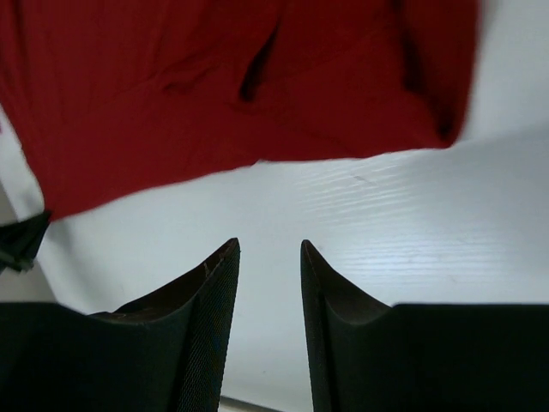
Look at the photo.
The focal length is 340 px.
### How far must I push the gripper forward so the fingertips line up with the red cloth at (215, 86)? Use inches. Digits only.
6.9

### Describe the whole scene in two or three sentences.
A dark red cloth with a few creases lies on a plain white surface, filling much of the upper part of the view. Two black gripper fingers reach in from the bottom with a gap between them. Another dark object touches the cloth's edge at the left side.

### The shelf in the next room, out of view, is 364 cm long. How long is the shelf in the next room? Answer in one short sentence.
The shelf in the next room is 364 cm long.

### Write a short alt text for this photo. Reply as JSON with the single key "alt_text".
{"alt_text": "Dark gripper fingers above a white surface with a dark red cloth spread across it"}

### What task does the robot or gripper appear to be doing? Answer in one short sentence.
It seems to be handling a piece of cloth, perhaps to fold or spread it.

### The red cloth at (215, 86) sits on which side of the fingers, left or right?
left

